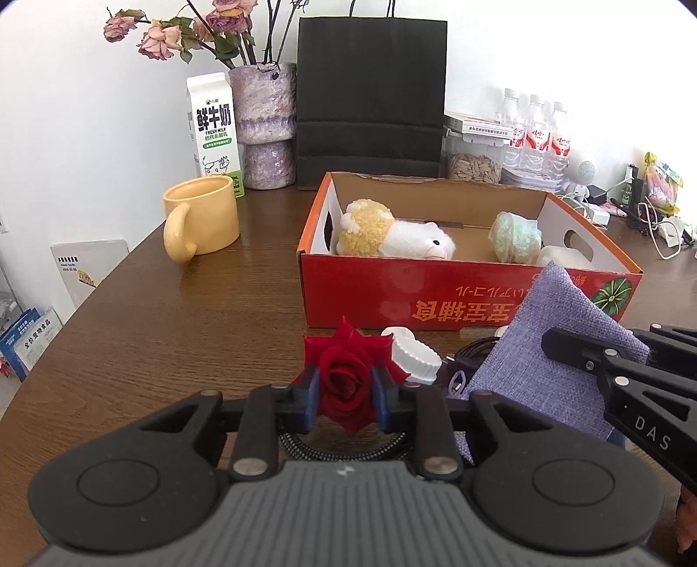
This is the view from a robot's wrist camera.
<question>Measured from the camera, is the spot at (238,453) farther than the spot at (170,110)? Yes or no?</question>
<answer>no</answer>
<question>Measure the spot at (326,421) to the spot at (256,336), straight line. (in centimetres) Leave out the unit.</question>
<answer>10.0</answer>
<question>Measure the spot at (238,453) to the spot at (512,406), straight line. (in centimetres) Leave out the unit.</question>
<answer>7.4</answer>
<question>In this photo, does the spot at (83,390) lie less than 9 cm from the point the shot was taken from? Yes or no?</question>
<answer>no</answer>
